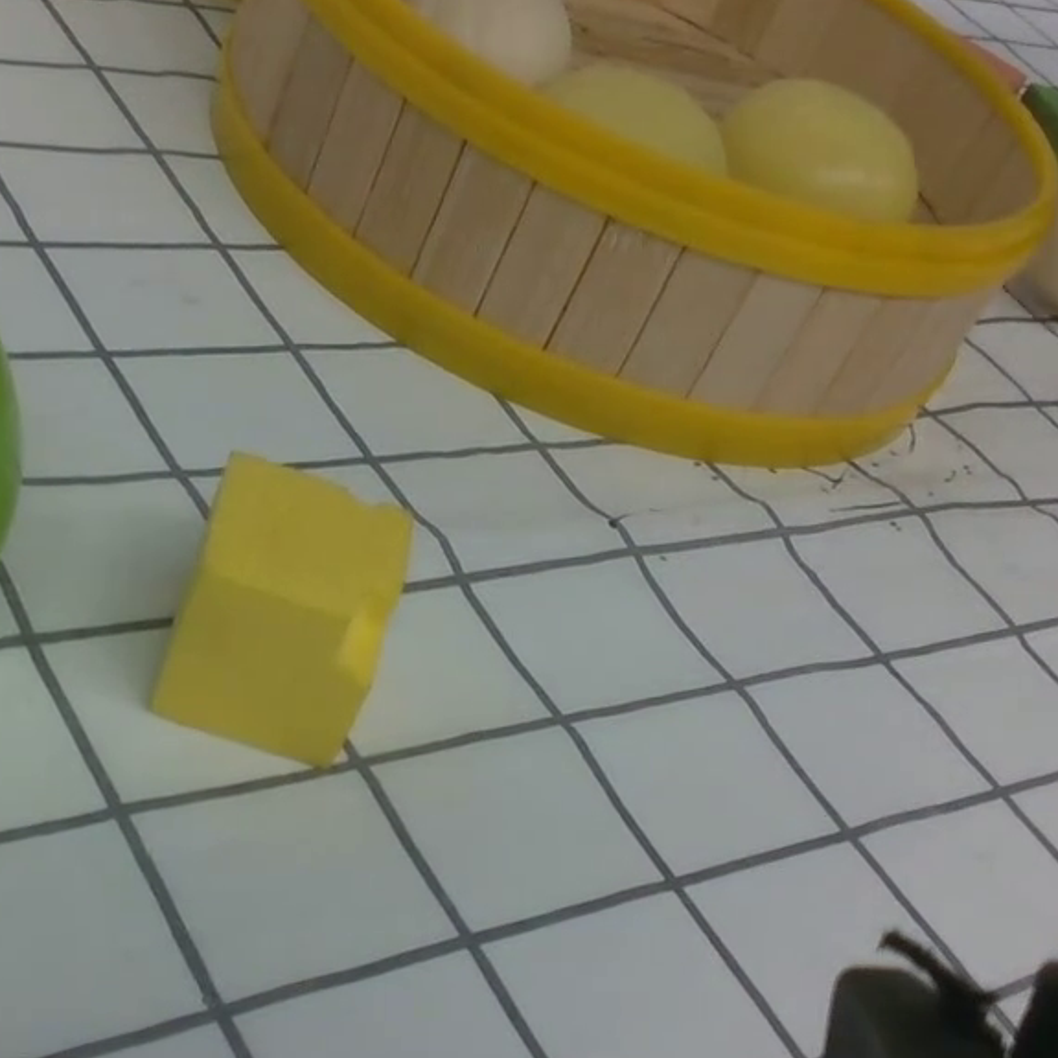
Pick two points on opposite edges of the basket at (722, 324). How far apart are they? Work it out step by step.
Physical size ≈ 18.8 cm
Edges: (269, 229), (1046, 229)
Size in pixels = 1046 − 269 = 777 px
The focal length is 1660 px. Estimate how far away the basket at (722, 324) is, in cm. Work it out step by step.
Distance = focal length × physical size / size in pixels = 1660 × 18.8 / 777 = 40.2 cm
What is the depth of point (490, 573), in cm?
34.2
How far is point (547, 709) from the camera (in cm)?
31.7
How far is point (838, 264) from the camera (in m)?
0.365
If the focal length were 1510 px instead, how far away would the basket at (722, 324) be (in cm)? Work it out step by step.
Distance = focal length × physical size / size in pixels = 1510 × 18.8 / 777 = 36.5 cm
